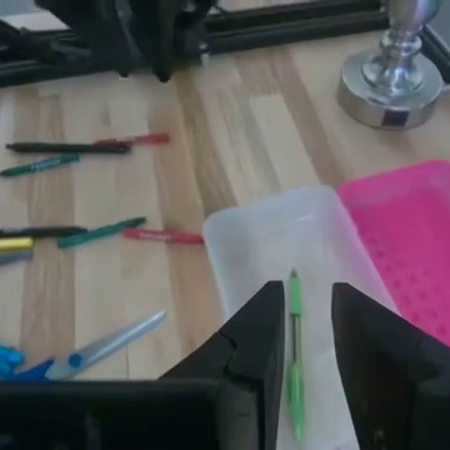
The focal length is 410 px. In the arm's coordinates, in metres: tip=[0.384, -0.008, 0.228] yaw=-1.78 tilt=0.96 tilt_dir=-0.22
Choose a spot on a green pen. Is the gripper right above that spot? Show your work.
Green pen: pixel (50, 163)
Spot straight below the gripper: (277, 432)
Gap right in the picture ≈ -0.256 m
Gap up in the picture ≈ 0.273 m
Picture right, in the arm's axes = (cos(yaw), sin(yaw)) = (cos(-1.78), sin(-1.78)) = (-0.208, -0.978)
Picture up, in the arm's axes = (-sin(yaw), cos(yaw)) = (0.978, -0.208)
Move = gap right × picture right + gap up × picture up = -0.256 × (-0.208, -0.978) + 0.273 × (0.978, -0.208) = (0.320, 0.194) m
Goal = tip + move = (0.384, -0.008) + (0.320, 0.194) = (0.704, 0.186) m
Length of the move = √(0.320² + 0.194²) = 0.374 m
Lined up (within 0.02 m)? 0.374 ≥ 0.02, so no
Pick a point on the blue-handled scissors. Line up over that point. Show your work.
Blue-handled scissors: pixel (61, 368)
Spot straight below the gripper: (277, 432)
Gap right in the picture ≈ -0.175 m
Gap up in the picture ≈ 0.046 m
Picture right, in the arm's axes = (cos(yaw), sin(yaw)) = (cos(-1.78), sin(-1.78)) = (-0.208, -0.978)
Picture up, in the arm's axes = (-sin(yaw), cos(yaw)) = (0.978, -0.208)
Move = gap right × picture right + gap up × picture up = -0.175 × (-0.208, -0.978) + 0.046 × (0.978, -0.208) = (0.081, 0.162) m
Goal = tip + move = (0.384, -0.008) + (0.081, 0.162) = (0.465, 0.154) m
Length of the move = √(0.081² + 0.162²) = 0.181 m
Lined up before moving (within 0.02 m)? 0.181 ≥ 0.02, so no
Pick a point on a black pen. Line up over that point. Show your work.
Black pen: pixel (41, 231)
Spot straight below the gripper: (277, 432)
Gap right in the picture ≈ -0.233 m
Gap up in the picture ≈ 0.177 m
Picture right, in the arm's axes = (cos(yaw), sin(yaw)) = (cos(-1.78), sin(-1.78)) = (-0.208, -0.978)
Picture up, in the arm's axes = (-sin(yaw), cos(yaw)) = (0.978, -0.208)
Move = gap right × picture right + gap up × picture up = -0.233 × (-0.208, -0.978) + 0.177 × (0.978, -0.208) = (0.222, 0.191) m
Goal = tip + move = (0.384, -0.008) + (0.222, 0.191) = (0.606, 0.183) m
Length of the move = √(0.222² + 0.191²) = 0.293 m
Lined up before moving (within 0.02 m)? 0.293 ≥ 0.02, so no
